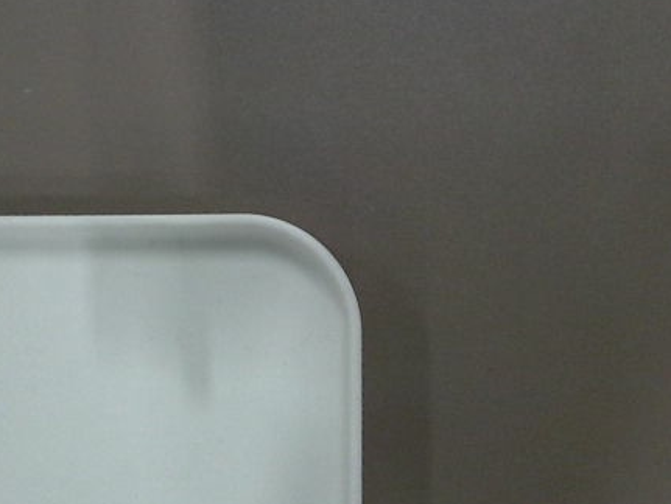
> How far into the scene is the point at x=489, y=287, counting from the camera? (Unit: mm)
I'd estimate 209 mm.
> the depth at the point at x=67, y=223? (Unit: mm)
I'd say 213 mm.
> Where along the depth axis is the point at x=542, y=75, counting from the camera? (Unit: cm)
Roughly 20.5 cm from the viewpoint.
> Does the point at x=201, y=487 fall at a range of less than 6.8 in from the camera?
no
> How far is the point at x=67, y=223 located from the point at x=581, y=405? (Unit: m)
That's roughly 0.158 m.
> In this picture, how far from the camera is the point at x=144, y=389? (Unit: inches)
8.6 in, roughly.
